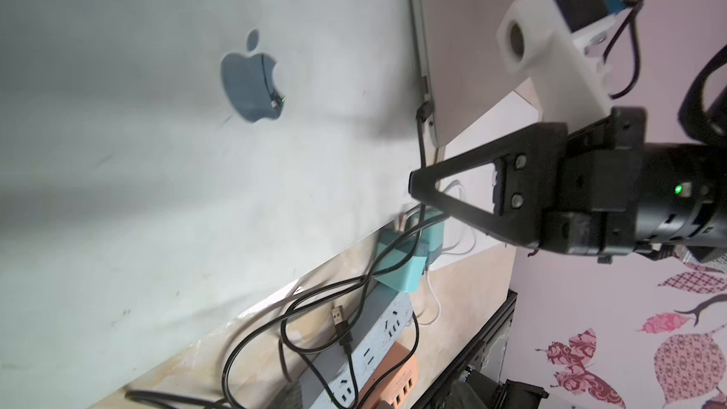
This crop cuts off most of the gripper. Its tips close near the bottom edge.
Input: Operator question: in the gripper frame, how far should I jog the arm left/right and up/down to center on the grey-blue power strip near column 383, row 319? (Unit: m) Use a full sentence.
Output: In the tool frame, pointing the fingers straight at the grey-blue power strip near column 383, row 319 calls for a shift of 0.011 m to the right and 0.083 m down.
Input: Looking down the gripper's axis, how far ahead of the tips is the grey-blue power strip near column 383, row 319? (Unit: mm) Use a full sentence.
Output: In the pointing direction, the distance still to close between the jaws and the grey-blue power strip near column 383, row 319 is 132 mm.
